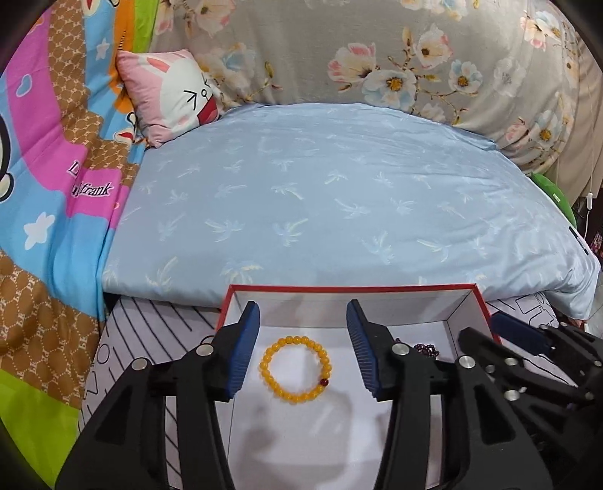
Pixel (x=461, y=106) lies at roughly 0.679 metres from the camera.
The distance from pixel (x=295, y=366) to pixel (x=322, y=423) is 0.059 metres.
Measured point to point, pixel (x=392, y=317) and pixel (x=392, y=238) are 0.102 metres apart.
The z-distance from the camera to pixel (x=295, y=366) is 0.186 metres.
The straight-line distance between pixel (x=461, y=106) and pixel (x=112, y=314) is 1.226 metres.
